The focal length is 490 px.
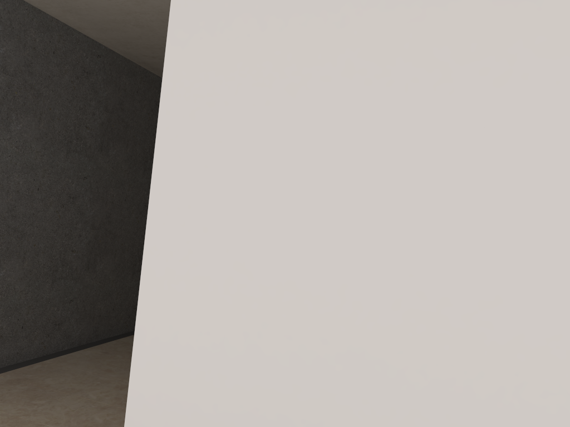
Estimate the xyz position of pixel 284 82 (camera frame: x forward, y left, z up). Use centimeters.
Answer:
(165, 0, 44)

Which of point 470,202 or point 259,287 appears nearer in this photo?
point 470,202

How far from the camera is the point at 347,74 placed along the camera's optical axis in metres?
1.58

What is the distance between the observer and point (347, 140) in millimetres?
1566

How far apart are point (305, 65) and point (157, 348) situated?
3.62 ft

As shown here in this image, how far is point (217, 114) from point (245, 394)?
37.5 inches

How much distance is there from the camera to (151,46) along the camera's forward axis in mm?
3970

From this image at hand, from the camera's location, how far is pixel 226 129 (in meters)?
1.71

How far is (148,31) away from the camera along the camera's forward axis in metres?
3.64

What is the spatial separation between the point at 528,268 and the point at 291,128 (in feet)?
2.71

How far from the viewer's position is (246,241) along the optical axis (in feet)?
5.45

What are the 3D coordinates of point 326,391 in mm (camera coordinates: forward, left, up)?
(1545, -130, -557)

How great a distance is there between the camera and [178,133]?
69.6 inches

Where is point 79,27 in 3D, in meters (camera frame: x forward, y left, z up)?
(3.71, 1.54, 1.40)

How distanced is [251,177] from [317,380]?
694mm

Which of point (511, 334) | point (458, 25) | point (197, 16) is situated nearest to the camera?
point (511, 334)

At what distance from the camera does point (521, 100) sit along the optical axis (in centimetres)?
141

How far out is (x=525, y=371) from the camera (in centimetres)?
137

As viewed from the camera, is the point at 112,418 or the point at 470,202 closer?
the point at 470,202

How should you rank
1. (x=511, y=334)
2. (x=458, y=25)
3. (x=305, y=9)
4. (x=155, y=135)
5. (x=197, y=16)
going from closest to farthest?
1. (x=511, y=334)
2. (x=458, y=25)
3. (x=305, y=9)
4. (x=197, y=16)
5. (x=155, y=135)

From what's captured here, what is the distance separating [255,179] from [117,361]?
274 cm

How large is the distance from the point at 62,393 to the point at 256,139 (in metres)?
2.32

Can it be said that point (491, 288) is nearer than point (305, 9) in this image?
Yes
